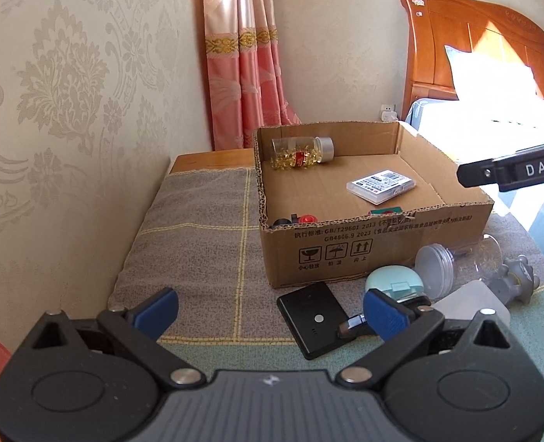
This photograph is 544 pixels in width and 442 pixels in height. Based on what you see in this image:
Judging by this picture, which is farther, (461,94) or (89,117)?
(461,94)

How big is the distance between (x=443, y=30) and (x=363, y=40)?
43.0 cm

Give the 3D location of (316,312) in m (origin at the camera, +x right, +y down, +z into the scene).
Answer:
(0.040, 0.081, 0.247)

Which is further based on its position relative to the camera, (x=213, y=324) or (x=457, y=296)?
(x=213, y=324)

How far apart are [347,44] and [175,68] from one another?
105.1 cm

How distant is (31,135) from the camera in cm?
15.9

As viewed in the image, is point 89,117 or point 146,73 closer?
point 89,117

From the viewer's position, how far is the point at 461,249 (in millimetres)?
276

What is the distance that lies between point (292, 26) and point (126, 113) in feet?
3.853

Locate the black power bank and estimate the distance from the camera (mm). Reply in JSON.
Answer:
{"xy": [313, 320], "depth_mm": 239}

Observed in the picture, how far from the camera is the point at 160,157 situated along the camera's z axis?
0.470 metres

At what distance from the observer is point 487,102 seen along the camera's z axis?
40.98 inches

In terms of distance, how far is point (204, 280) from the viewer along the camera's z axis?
288 millimetres

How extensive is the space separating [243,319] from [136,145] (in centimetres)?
28.3

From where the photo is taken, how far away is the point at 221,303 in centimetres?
26.8

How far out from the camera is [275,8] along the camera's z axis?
1.091 metres

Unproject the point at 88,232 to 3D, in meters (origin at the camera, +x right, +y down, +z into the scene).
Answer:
(-0.183, 0.011, 0.248)

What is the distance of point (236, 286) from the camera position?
27.9 cm
